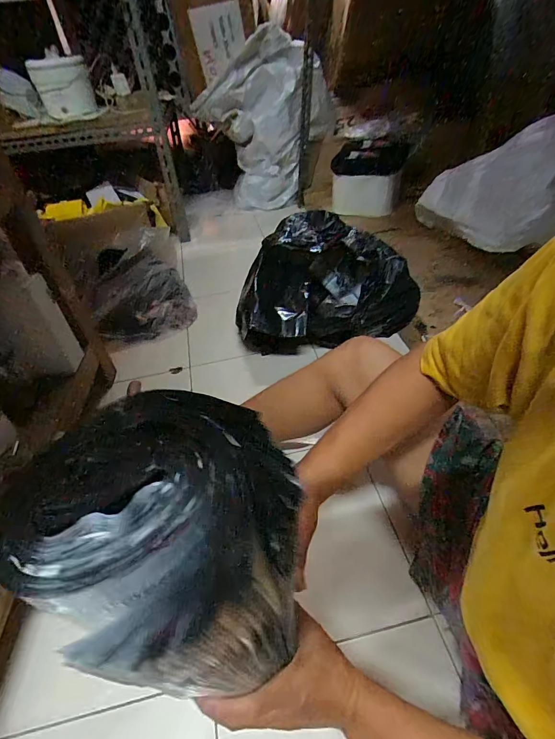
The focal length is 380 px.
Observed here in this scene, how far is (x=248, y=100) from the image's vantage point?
4.305 feet

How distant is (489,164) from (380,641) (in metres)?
1.126

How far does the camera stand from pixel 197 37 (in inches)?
43.76

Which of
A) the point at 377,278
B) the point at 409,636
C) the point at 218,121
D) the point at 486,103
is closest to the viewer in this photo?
the point at 409,636

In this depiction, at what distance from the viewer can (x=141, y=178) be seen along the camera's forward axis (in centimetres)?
134.0

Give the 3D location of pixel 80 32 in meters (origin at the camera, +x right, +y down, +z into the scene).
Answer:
(-0.645, -1.103, 1.250)

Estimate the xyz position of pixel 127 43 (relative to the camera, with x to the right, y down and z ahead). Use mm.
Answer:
(-448, -973, 1139)

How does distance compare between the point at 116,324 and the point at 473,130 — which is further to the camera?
the point at 473,130

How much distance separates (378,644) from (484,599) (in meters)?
0.207

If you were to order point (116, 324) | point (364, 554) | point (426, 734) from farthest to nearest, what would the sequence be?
point (116, 324) → point (364, 554) → point (426, 734)

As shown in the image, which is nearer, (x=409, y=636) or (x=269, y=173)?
(x=409, y=636)

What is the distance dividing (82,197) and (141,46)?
519 mm

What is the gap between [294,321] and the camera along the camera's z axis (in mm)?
853

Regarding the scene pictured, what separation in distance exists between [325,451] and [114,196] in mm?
1382

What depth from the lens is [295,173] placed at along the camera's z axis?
1512 millimetres

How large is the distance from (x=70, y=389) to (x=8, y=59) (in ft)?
3.993

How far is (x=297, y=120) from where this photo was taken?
1403mm

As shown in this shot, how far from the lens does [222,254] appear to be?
55.64 inches

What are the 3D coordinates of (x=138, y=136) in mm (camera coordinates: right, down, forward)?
(-439, -738, 1207)

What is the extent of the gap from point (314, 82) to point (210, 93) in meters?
0.411

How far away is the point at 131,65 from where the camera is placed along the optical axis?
3.826 feet

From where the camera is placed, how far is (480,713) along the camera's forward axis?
40.5 cm

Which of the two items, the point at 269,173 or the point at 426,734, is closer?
the point at 426,734
